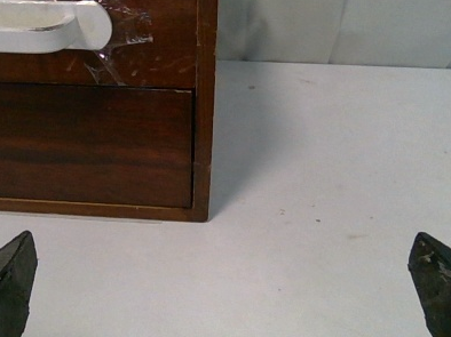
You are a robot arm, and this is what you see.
Q: Tell me the gap between the fingertips and the drawer near [45, 144]. In inches, please.
A: 10.1 in
